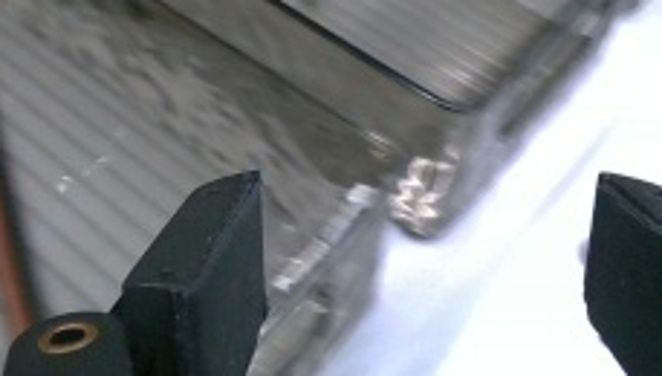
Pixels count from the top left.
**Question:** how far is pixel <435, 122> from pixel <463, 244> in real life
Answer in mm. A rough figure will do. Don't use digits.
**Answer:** seventy-two millimetres

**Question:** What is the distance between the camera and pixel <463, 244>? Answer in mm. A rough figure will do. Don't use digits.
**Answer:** two hundred thirty-nine millimetres

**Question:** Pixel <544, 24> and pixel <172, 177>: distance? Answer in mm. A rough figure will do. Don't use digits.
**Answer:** one hundred ninety-eight millimetres

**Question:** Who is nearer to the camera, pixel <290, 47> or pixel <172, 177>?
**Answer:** pixel <290, 47>

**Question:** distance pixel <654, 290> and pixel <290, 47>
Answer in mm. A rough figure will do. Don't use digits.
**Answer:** one hundred fifty-three millimetres

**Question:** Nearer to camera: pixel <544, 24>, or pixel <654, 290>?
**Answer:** pixel <654, 290>

